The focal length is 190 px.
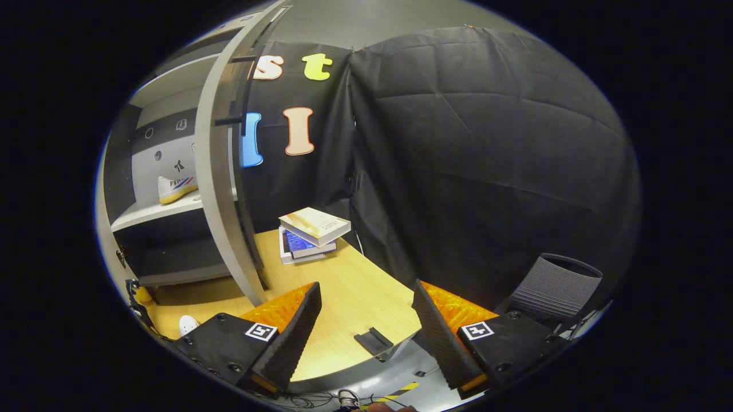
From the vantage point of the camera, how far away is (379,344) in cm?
30.2

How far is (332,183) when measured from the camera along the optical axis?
1.044 meters

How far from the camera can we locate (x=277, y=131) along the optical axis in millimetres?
748

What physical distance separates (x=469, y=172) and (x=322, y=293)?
663 millimetres

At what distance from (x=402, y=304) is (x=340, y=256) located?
0.314m

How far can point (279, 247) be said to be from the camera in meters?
0.700

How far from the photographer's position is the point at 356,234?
3.782 ft

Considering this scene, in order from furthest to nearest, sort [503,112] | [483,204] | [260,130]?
1. [260,130]
2. [483,204]
3. [503,112]

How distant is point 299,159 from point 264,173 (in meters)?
0.206

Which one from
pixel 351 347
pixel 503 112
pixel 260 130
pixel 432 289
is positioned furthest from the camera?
pixel 260 130

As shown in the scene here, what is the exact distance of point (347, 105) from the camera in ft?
2.995

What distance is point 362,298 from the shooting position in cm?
47.8

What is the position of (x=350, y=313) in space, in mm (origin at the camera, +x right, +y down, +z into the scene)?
(-46, 320, 422)

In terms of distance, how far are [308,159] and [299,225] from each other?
45.4 centimetres

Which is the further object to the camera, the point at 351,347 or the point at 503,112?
the point at 503,112

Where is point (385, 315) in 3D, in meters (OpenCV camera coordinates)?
(0.050, 0.322, 0.419)

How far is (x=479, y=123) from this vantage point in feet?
1.506

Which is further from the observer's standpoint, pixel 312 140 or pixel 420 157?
pixel 312 140

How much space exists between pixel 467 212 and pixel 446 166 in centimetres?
20.9

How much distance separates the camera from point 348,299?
474 millimetres

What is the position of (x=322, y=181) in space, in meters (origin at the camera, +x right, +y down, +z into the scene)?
(-0.261, -0.194, 1.023)

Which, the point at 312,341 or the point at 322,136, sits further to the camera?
the point at 322,136

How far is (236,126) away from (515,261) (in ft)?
3.152
